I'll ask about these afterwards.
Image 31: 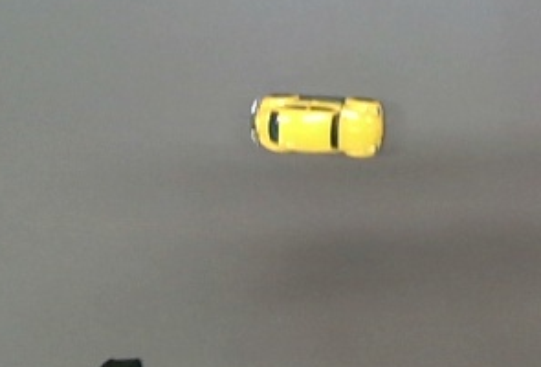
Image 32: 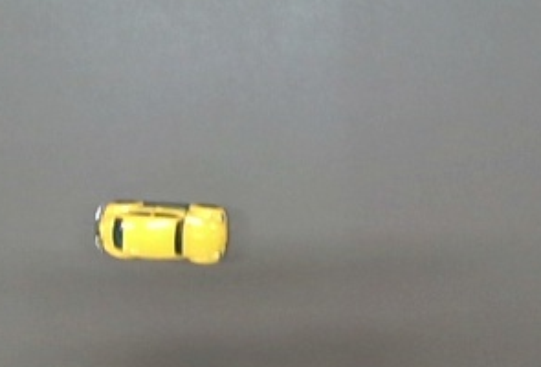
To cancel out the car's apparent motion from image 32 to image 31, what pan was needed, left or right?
right

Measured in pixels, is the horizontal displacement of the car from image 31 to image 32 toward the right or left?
left

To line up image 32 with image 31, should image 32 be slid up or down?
up

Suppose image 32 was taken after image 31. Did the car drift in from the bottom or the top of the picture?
the top

